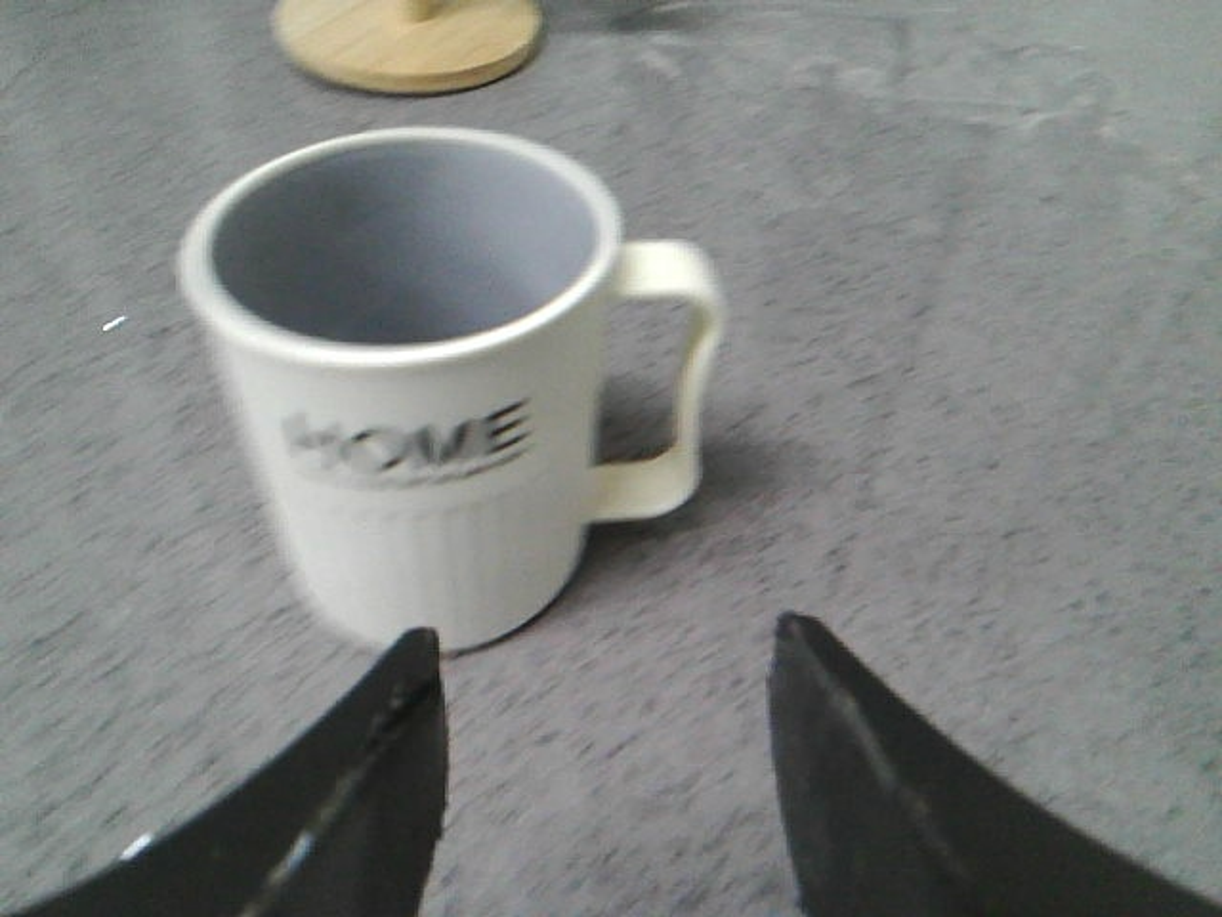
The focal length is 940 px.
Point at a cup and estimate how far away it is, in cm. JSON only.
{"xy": [401, 291], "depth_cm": 23.5}
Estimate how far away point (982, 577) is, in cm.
25.0
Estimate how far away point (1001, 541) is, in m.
0.260
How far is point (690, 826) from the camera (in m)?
0.201
